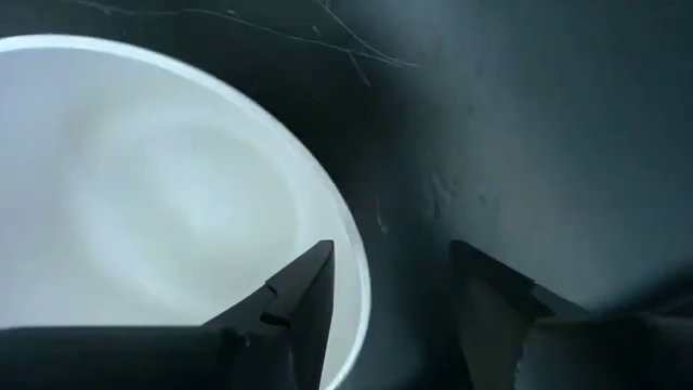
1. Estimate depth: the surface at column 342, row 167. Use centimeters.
17.5 centimeters.
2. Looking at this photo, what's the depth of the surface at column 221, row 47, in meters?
0.154 meters.
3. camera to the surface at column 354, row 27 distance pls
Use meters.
0.150 meters.
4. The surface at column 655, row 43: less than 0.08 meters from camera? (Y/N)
N.
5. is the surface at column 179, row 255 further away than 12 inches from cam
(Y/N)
N.
